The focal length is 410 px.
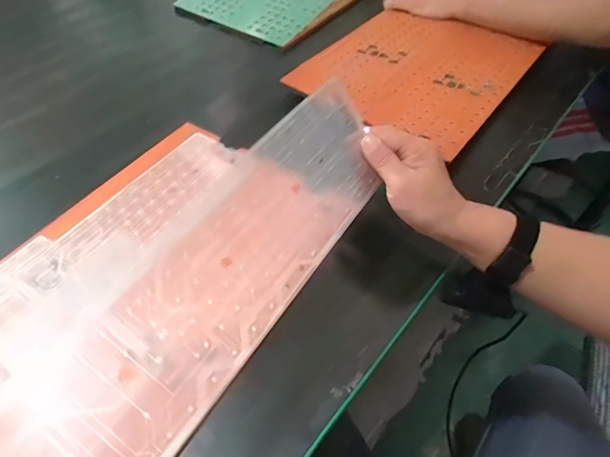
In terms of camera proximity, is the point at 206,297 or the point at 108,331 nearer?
the point at 108,331

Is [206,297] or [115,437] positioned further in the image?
[206,297]

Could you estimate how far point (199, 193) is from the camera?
19.20 inches

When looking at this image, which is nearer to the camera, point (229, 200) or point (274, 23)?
point (229, 200)

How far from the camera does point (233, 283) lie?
0.32m

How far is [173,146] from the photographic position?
0.53m

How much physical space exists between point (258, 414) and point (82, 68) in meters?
2.50

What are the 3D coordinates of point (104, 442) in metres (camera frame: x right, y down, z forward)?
(-0.120, 0.127, 0.240)

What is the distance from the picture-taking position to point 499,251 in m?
0.37

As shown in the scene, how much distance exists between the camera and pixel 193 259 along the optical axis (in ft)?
1.02

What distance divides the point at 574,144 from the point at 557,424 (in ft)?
1.88

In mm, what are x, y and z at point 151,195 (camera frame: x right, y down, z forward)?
(-185, -40, 480)

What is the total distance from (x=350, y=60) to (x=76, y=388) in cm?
56.9

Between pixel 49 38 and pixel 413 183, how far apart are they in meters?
2.58

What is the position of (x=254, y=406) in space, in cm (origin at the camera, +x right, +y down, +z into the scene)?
(-7.1, 24.3, 55.6)

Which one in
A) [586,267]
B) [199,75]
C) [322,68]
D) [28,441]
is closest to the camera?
[28,441]

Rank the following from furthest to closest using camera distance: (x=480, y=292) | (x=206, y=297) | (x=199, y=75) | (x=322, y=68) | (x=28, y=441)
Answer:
(x=199, y=75), (x=322, y=68), (x=480, y=292), (x=206, y=297), (x=28, y=441)

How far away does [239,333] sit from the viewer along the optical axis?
30.0cm

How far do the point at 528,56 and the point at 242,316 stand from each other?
0.67 m

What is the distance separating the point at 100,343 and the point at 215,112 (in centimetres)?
245.4

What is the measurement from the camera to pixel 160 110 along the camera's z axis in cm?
263.6

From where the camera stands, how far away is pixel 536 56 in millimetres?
677

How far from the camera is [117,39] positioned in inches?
94.95
